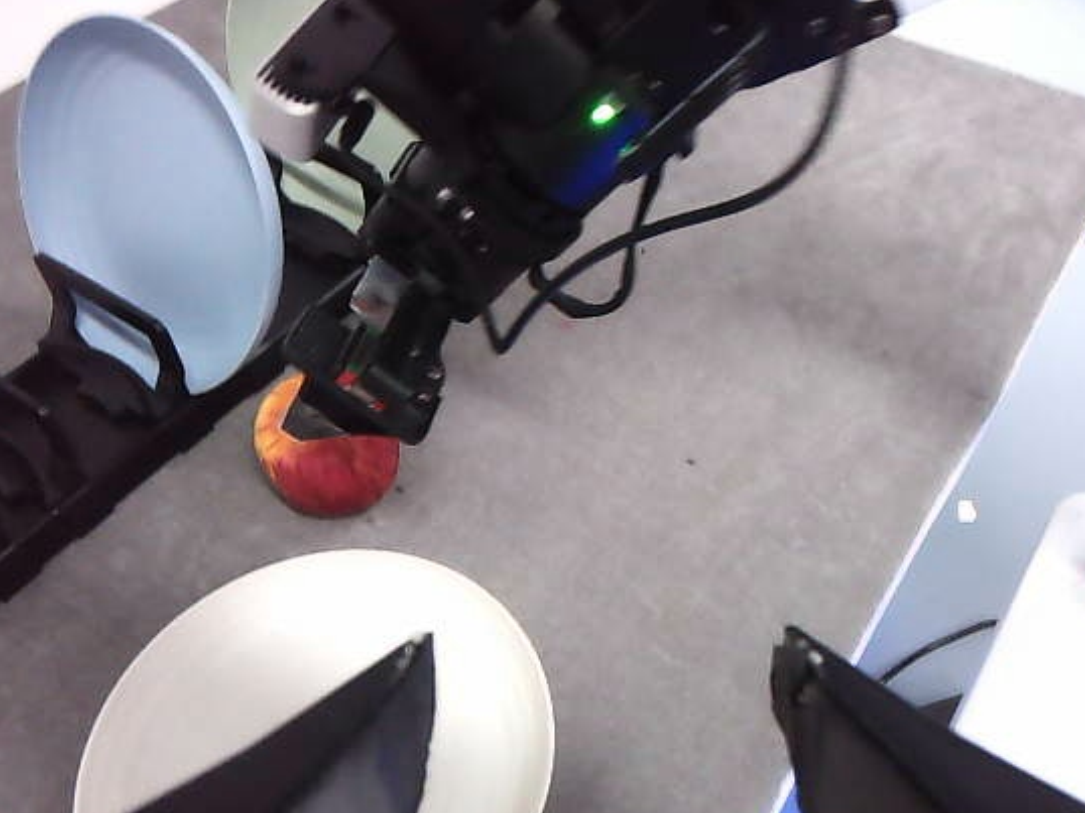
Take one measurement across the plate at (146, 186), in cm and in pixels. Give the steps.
Physical size ≈ 18.2 cm
Edges: (31, 74), (277, 298)
Size in pixels = √((277 - 31)² + (298 - 74)²) = 333 px
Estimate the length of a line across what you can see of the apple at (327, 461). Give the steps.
Physical size ≈ 7.5 cm
Edges: (256, 414), (380, 497)
Size in pixels = √((380 - 256)² + (497 - 414)²) = 149 px
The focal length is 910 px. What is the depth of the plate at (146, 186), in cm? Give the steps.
Distance from the camera = focal length × physical size / size in pixels = 910 × 18.2 / 333 = 49.7 cm
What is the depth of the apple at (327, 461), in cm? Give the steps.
Distance from the camera = focal length × physical size / size in pixels = 910 × 7.5 / 149 = 45.8 cm
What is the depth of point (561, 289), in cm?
61.2
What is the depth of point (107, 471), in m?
0.49
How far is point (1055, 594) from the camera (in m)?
0.47
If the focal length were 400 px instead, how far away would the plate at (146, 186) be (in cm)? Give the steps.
Distance from the camera = focal length × physical size / size in pixels = 400 × 18.2 / 333 = 21.9 cm
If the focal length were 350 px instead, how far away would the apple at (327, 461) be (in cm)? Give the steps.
Distance from the camera = focal length × physical size / size in pixels = 350 × 7.5 / 149 = 17.6 cm
